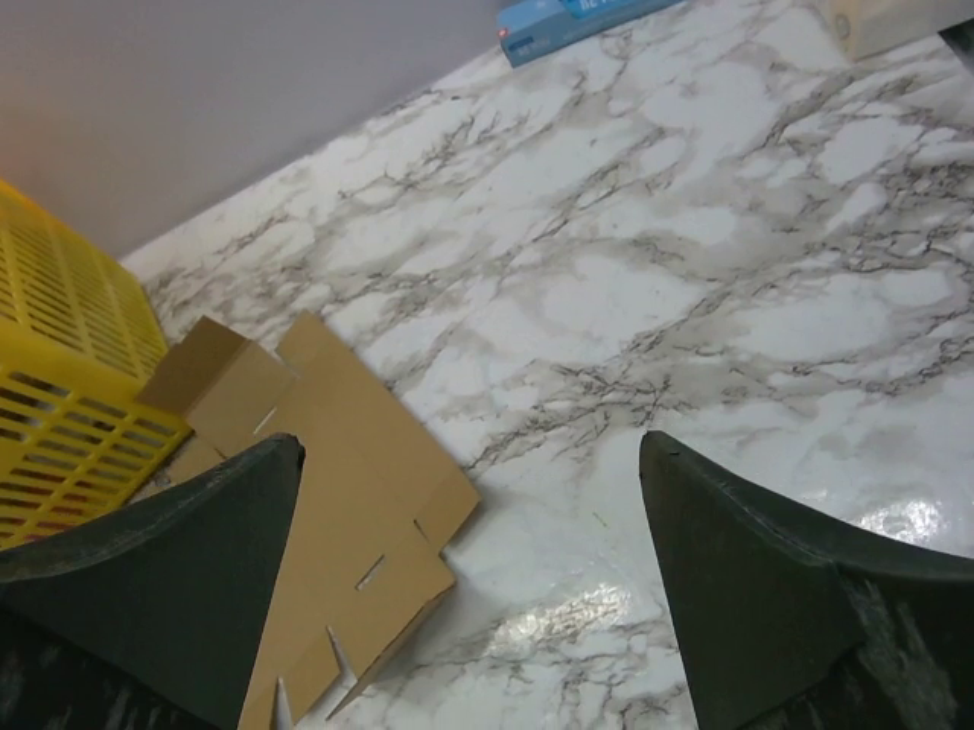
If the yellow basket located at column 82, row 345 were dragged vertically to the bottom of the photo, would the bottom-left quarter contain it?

yes

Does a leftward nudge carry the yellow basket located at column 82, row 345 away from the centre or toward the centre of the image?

away from the centre

